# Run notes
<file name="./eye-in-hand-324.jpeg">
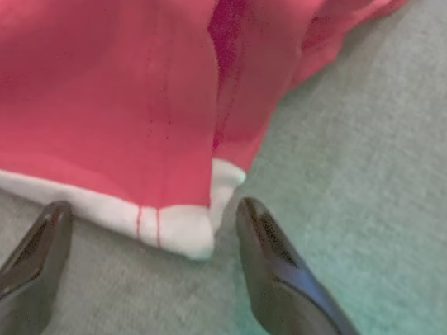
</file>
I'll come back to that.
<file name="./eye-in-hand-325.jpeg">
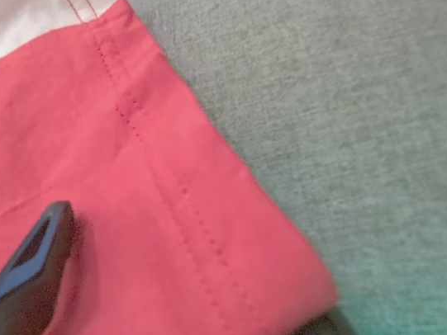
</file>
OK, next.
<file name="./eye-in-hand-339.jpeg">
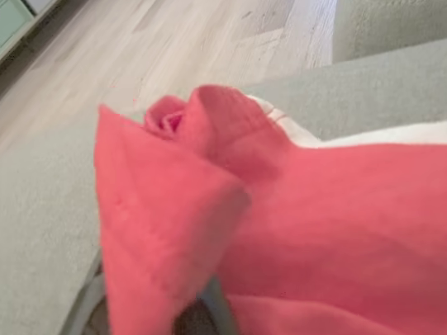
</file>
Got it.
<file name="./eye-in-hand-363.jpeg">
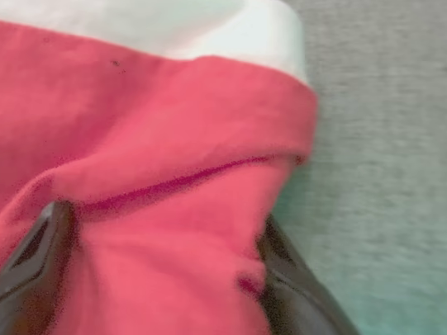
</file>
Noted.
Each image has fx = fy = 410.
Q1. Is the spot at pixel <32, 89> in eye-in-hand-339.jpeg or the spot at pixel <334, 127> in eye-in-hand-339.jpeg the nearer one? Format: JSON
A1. {"result": "spot at pixel <334, 127> in eye-in-hand-339.jpeg"}

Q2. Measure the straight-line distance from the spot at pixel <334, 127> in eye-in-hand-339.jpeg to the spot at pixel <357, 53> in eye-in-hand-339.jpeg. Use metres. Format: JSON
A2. {"result_m": 0.229}

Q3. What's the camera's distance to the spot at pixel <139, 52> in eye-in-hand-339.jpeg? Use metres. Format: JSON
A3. {"result_m": 1.489}

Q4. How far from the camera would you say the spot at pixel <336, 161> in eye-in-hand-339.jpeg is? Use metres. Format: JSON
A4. {"result_m": 0.159}

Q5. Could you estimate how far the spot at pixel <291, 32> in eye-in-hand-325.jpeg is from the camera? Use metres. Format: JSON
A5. {"result_m": 0.112}

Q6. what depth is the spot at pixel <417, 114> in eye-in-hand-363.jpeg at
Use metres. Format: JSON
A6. {"result_m": 0.110}

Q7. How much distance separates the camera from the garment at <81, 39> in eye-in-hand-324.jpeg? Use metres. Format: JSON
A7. {"result_m": 0.097}

